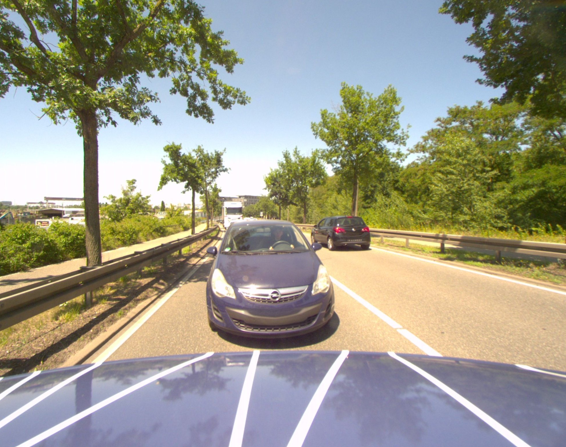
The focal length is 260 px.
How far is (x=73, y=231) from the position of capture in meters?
8.88

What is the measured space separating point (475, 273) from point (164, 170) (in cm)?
1641

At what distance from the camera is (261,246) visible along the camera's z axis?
5.95 meters

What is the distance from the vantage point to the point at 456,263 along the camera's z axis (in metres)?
8.62

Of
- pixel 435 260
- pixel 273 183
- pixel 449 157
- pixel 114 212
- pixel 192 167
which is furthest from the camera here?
pixel 273 183

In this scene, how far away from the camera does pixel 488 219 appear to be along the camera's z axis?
1935 centimetres

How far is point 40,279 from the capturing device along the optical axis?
6.22 metres

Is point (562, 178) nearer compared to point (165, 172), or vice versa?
point (165, 172)

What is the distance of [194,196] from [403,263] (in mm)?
12719

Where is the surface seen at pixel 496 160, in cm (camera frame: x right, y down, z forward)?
(1719, -521, 2341)

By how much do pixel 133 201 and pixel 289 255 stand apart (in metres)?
20.9

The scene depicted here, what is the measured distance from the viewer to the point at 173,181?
15.2 meters

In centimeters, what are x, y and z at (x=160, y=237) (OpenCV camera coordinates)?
(-943, 107, 1906)

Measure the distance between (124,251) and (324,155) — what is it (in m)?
13.0

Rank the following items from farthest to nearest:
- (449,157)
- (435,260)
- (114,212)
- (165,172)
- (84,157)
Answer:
(114,212) > (449,157) > (165,172) > (435,260) > (84,157)

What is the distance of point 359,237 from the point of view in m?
9.98

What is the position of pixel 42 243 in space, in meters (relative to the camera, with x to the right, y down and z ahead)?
(-7.37, 0.62, 7.29)

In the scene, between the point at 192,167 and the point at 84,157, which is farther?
the point at 192,167

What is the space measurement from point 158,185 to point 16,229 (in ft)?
26.2

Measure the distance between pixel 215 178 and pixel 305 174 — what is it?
9803 millimetres

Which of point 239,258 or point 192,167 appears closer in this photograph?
point 239,258

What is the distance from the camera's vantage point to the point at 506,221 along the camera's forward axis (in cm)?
1937

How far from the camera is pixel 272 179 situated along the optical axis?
41.6 meters
